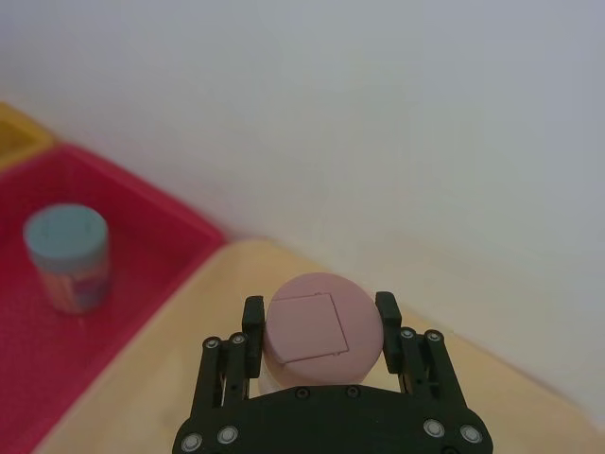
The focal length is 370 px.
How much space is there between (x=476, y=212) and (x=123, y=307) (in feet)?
0.907

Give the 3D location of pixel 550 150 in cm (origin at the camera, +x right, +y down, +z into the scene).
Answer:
(13.1, -4.0, 19.5)

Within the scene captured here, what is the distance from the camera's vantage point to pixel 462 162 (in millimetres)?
217

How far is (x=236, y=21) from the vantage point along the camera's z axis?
0.734 ft

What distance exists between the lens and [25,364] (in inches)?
10.19

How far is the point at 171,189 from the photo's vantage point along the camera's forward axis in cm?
32.1

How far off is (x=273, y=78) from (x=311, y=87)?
0.026 meters

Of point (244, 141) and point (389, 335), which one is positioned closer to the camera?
point (389, 335)

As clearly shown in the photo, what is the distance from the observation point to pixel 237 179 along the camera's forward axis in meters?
0.294

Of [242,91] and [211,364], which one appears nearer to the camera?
[211,364]

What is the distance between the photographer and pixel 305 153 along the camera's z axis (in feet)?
0.846

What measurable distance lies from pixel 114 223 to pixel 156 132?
0.101 meters

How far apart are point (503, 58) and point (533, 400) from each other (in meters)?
0.258

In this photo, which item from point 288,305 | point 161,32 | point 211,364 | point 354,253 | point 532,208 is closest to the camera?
point 211,364

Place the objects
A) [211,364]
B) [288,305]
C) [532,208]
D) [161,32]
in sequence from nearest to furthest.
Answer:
[211,364]
[288,305]
[532,208]
[161,32]

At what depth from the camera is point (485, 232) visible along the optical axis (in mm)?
237

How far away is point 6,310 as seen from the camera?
27.5cm

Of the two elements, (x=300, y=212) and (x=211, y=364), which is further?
(x=300, y=212)

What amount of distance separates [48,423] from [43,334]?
0.382 ft

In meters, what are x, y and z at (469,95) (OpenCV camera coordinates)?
(0.087, -0.070, 0.196)

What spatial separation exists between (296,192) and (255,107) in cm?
6.8

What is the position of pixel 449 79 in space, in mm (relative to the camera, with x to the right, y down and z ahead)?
(77, -78, 195)

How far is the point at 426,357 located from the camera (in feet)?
0.475
